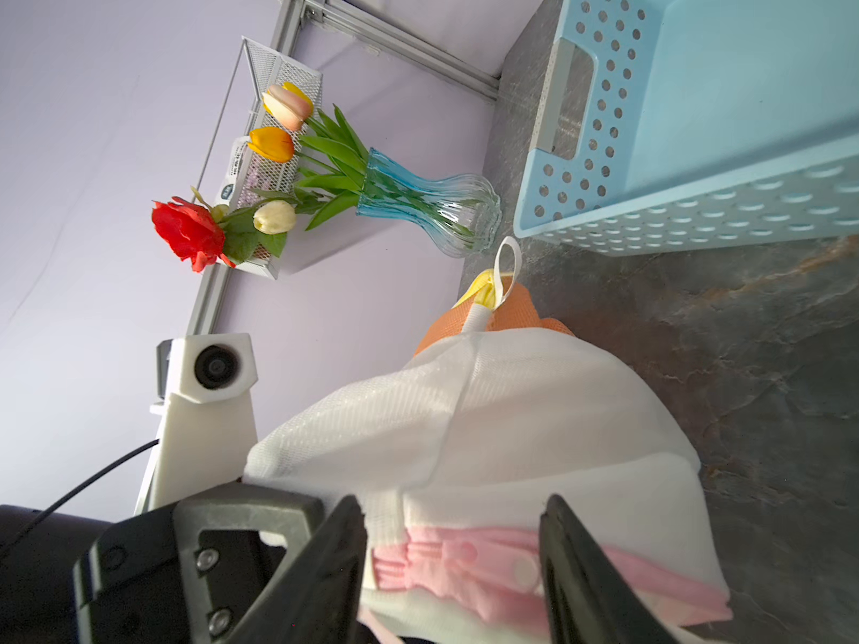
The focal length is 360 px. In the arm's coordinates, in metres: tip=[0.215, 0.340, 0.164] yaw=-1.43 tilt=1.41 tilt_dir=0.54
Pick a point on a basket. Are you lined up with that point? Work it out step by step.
Basket: pixel (769, 119)
Going straight down, the gripper lands at: (641, 538)
Error right in the picture ≈ 0.080 m
Error up in the picture ≈ 0.177 m
Picture right, in the arm's axes = (cos(yaw), sin(yaw)) = (cos(-1.43), sin(-1.43)) = (0.140, -0.990)
Picture up, in the arm's axes = (-sin(yaw), cos(yaw)) = (0.990, 0.140)
Move = error right × picture right + error up × picture up = 0.080 × (0.140, -0.990) + 0.177 × (0.990, 0.140) = (0.186, -0.054) m
Target = tip + move = (0.215, 0.340) + (0.186, -0.054) = (0.401, 0.286) m
Distance to move = √(0.186² + (-0.054)²) = 0.194 m
Lined up (within 0.02 m)? 0.194 ≥ 0.02, so no
